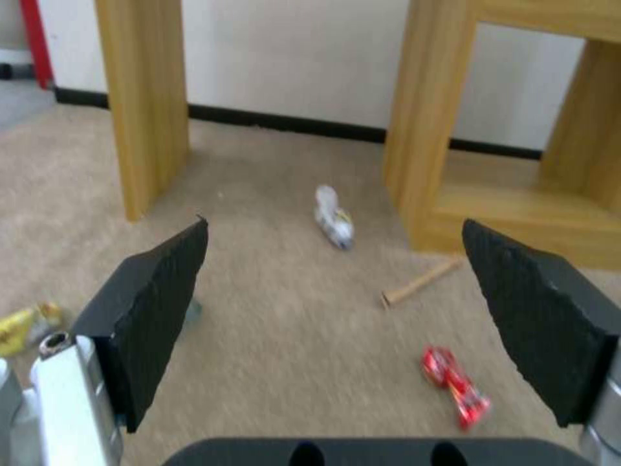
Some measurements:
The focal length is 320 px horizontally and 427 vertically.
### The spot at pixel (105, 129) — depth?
1076 mm

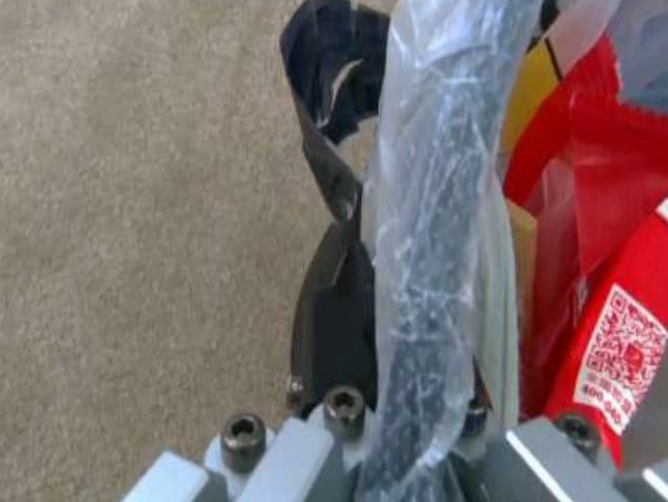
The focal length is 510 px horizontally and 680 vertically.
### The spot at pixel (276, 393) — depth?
392 mm

